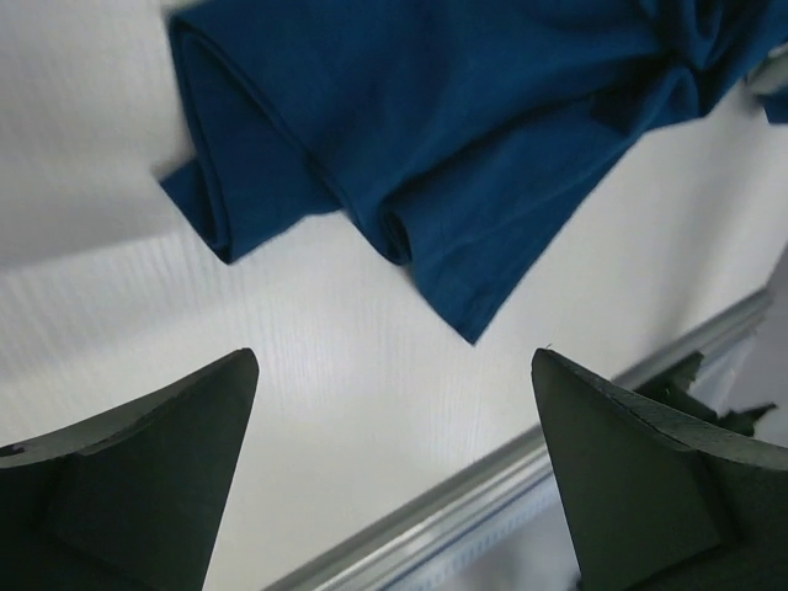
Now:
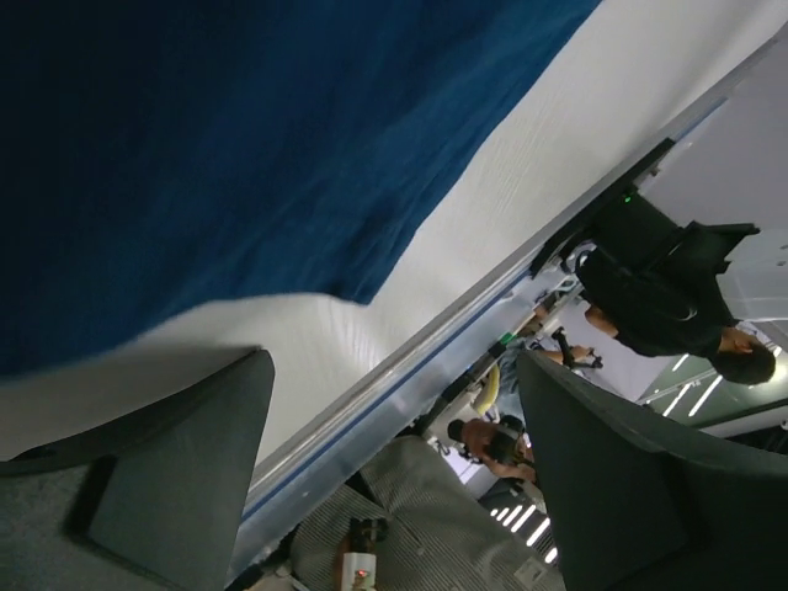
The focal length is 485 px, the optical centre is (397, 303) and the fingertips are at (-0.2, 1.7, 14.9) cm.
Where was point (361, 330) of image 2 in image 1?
[452, 402]
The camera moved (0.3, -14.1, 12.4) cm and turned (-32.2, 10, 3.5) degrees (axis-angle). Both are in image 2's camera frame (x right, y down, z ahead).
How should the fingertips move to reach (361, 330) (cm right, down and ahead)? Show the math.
Same point in image 1: (452, 402)
Lens distortion: small
Corrected for the turn = (452, 402) rotated by (32.2, -10, -3.5) degrees = (363, 119)
Disparity in y = 119 - 330 = -211 px
Pixels from centre = 119 - 303 = -184 px
Depth = (focal length · move down - pixels from centre · move ahead) / disparity = (485 · (-14.1) - (-184) · 12.4) / (-211) = (-6838.5 - (-2281.6)) / (-211) = -4556.9 / (-211) = 21.6 cm
Right of the camera = (x - centre x) · depth / focal length = (361 - 397) · 21.6 / 485 = -1.6 cm
Down from the camera = (y - centre y) · depth / focal length = (330 - 303) · 21.6 / 485 = 1.2 cm
From the fingertips = (right, down, depth) - fingertips = (-1.6, 1.2, 21.6) - (-0.2, 1.7, 14.9) = (-1.4, -0.5, 6.7) cm
Between the fingers? no
